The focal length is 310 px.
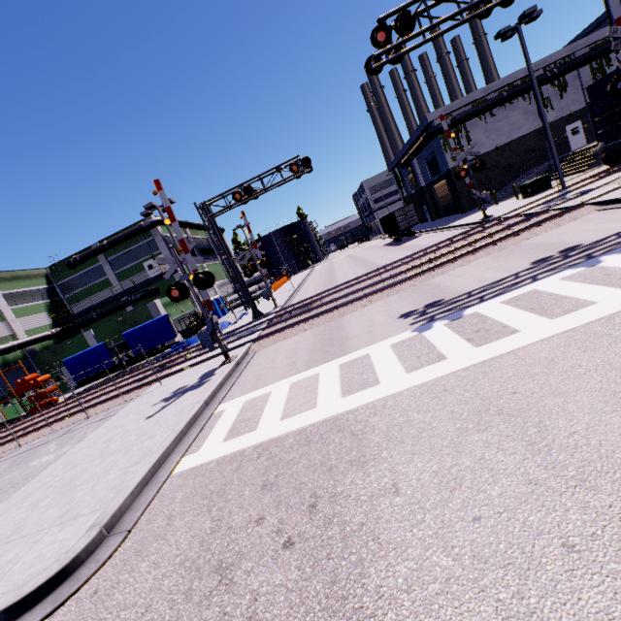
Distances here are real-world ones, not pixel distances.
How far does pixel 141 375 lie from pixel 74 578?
701 inches

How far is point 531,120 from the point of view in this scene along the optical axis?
3167 centimetres

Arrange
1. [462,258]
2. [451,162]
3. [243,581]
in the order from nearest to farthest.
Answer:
[243,581], [462,258], [451,162]

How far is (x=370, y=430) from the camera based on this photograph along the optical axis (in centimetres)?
494

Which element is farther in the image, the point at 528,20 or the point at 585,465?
the point at 528,20

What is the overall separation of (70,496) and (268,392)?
477 cm

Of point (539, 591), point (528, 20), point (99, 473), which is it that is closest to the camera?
point (539, 591)

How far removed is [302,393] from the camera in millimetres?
7406

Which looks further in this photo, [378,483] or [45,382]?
[45,382]

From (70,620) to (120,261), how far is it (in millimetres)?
42979

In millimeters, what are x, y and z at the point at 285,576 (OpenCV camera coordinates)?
(-256, 2751, 3207)

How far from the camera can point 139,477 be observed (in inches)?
242

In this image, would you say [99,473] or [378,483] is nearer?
[378,483]

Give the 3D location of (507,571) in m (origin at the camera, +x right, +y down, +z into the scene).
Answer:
(1.56, 2.07, 2.46)

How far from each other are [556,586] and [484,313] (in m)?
5.86

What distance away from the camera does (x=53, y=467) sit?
9.31 metres

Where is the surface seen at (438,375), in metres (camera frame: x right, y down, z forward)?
(2.31, 1.17, 5.63)

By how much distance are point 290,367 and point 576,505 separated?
7558mm

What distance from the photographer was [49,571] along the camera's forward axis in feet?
14.8

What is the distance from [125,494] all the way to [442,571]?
5.60 meters

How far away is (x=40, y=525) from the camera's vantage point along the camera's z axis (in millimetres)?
6059

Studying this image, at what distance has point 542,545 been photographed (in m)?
2.52

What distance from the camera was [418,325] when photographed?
8.39m
